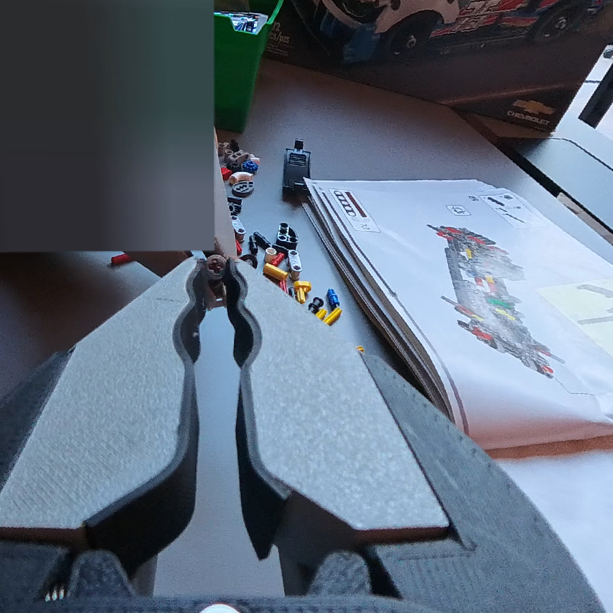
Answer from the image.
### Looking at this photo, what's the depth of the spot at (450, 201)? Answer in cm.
44.6 centimeters from the camera.

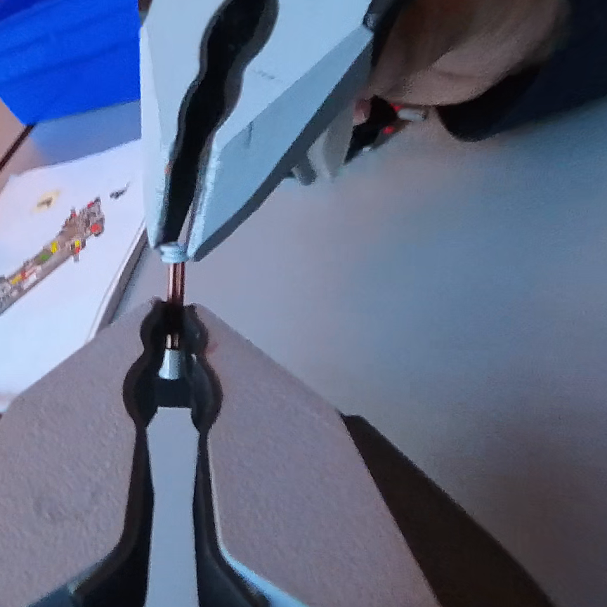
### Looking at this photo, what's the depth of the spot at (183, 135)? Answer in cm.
14.1 centimeters from the camera.

